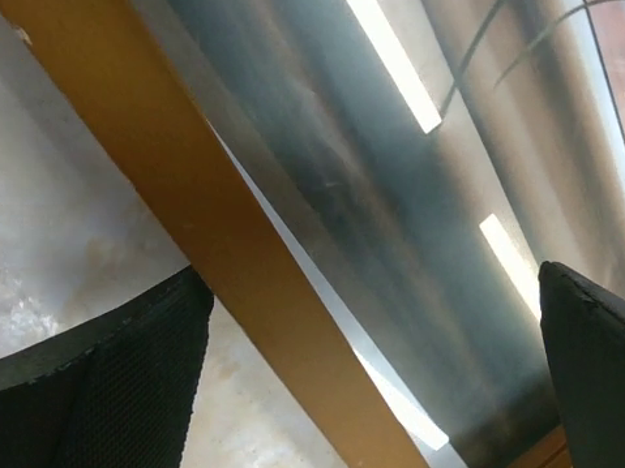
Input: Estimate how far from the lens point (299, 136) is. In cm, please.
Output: Close to 15.1 centimetres.
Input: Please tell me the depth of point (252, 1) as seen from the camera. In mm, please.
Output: The depth is 134 millimetres.
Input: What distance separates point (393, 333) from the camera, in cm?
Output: Around 19.1 centimetres.
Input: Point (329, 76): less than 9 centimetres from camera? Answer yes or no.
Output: no
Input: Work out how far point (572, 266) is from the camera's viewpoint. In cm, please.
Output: Point (572, 266) sits about 20.8 centimetres away.
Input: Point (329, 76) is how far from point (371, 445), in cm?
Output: About 11.0 centimetres.
